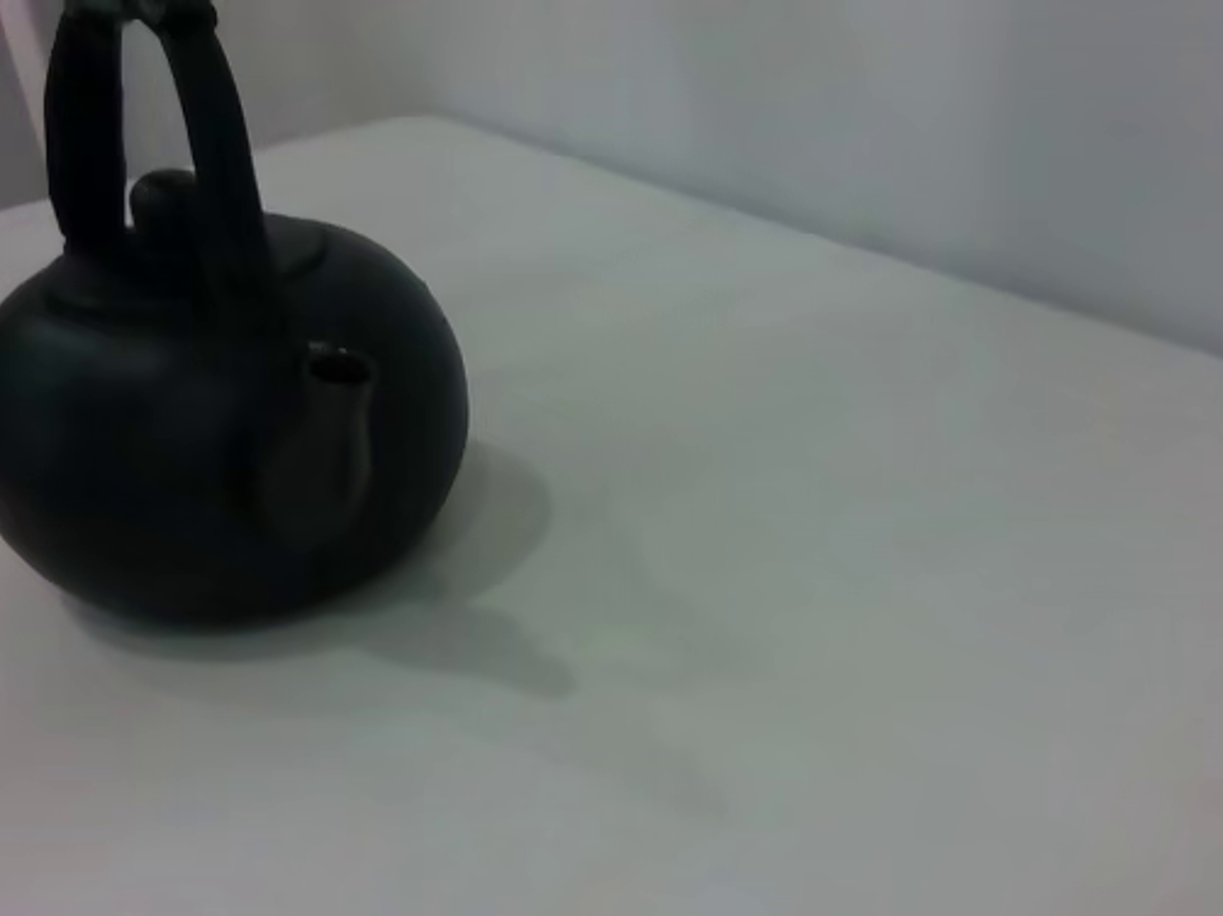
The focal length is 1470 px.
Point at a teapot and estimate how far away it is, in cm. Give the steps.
Position in the image: (203, 449)
Edges: (34, 275), (465, 387)
Size in pixels = √((465 - 34)² + (387 - 275)²) = 445 px
Real size ≈ 11.3 cm
Distance from the camera = focal length × real size / size in pixels = 1470 × 11.3 / 445 = 37.3 cm
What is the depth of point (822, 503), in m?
0.41
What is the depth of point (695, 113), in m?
0.65
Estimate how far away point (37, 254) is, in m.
0.69
